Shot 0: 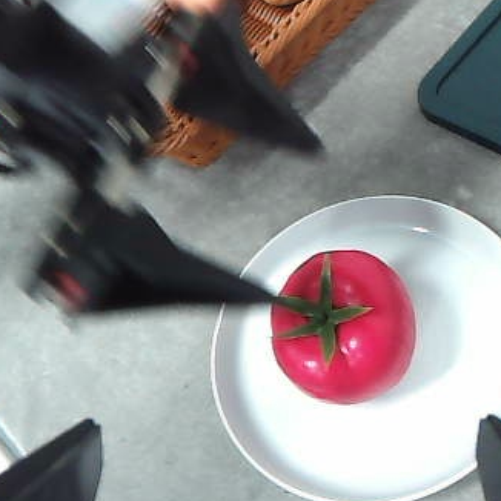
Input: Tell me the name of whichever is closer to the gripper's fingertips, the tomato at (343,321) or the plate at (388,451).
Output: the tomato
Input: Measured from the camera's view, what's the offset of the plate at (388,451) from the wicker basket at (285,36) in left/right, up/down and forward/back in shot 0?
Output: right: 2.1 in / down: 9.8 in / back: 3.6 in
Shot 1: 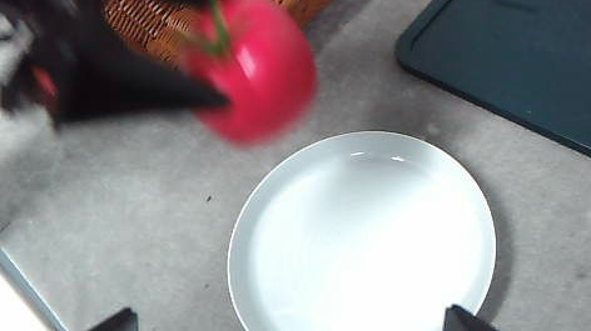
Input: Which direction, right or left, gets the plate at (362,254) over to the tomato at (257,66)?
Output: left
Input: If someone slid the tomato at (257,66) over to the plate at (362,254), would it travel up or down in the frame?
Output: down
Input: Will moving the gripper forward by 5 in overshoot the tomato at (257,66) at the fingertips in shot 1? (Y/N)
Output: N
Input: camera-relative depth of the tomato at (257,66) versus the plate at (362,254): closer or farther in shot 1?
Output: closer
